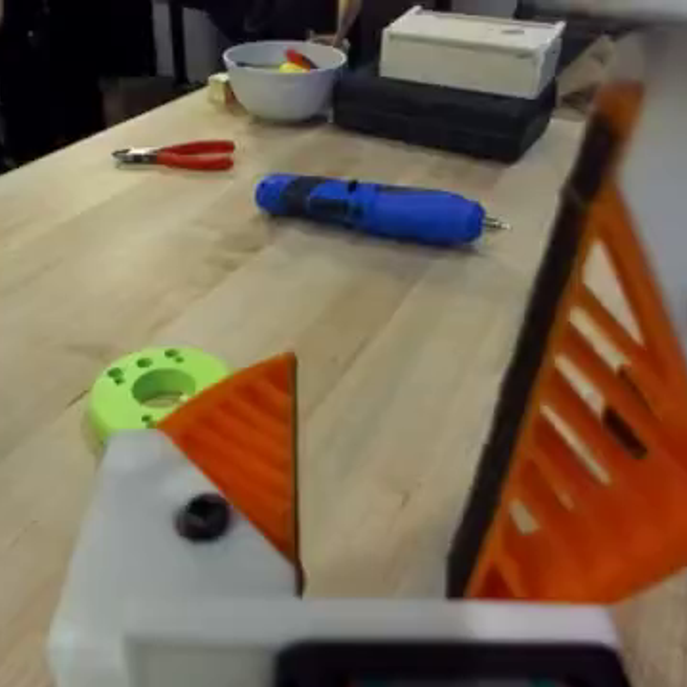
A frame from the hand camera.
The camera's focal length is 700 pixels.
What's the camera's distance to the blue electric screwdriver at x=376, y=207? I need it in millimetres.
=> The blue electric screwdriver at x=376, y=207 sits about 605 mm away.
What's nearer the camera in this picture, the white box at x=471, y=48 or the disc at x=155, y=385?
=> Going with the disc.
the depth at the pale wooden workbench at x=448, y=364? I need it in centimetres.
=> It's 47.7 cm away.
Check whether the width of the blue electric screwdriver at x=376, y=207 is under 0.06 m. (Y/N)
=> Y.
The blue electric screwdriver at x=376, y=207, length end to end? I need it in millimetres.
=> Probably 211 mm.
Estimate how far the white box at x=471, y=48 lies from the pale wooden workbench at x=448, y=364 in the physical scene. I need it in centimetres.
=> Roughly 46.6 cm.
